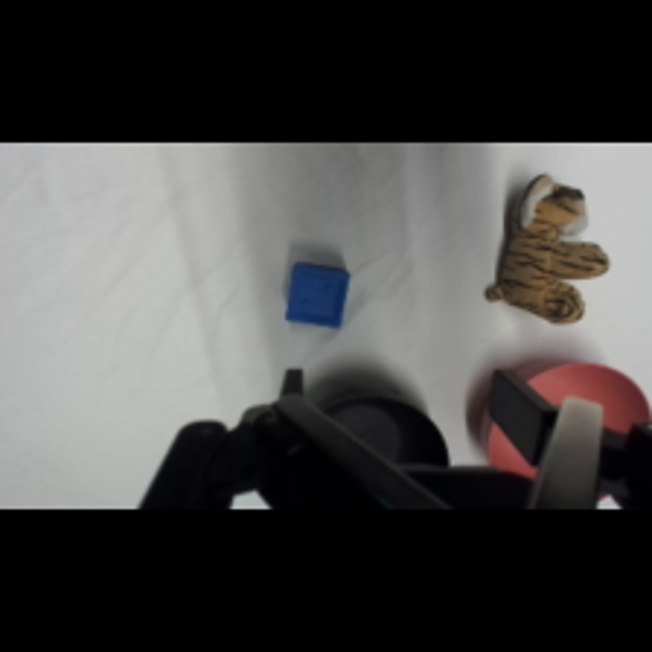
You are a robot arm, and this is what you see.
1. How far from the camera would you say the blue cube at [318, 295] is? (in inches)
About 13.7 in
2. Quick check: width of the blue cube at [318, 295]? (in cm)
About 5.5 cm
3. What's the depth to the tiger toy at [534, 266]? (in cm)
About 33.9 cm
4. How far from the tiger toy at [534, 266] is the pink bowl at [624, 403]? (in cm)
About 19.6 cm
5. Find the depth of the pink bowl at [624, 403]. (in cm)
About 38.6 cm
